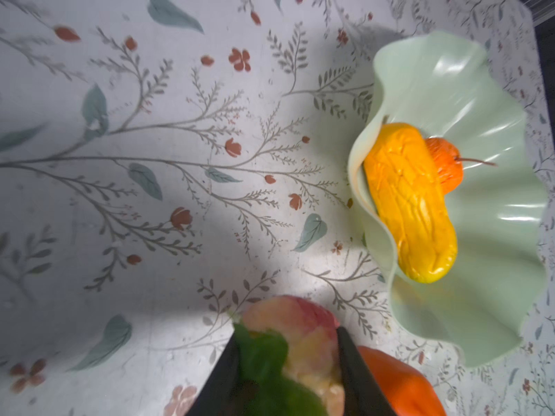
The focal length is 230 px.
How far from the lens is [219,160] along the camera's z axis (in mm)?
152

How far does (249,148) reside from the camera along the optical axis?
161 mm

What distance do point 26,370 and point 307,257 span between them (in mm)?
151

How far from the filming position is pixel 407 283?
0.171 meters

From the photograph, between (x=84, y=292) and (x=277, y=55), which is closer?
(x=84, y=292)

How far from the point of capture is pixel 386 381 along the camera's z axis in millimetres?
123

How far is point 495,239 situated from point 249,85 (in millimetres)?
262

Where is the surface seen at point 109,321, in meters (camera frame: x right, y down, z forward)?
(-0.084, 0.053, 0.121)

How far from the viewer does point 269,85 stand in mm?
173

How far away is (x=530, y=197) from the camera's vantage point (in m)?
0.209

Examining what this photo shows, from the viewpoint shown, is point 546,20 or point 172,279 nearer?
point 172,279

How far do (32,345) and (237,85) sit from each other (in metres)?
0.167

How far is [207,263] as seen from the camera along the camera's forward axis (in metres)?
0.143

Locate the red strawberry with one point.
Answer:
[300, 324]

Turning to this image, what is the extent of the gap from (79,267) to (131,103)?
85mm

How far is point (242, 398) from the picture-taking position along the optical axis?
0.073 m

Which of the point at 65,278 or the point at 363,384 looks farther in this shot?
the point at 65,278

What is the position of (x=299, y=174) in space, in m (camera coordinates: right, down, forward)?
(0.017, -0.024, 0.176)
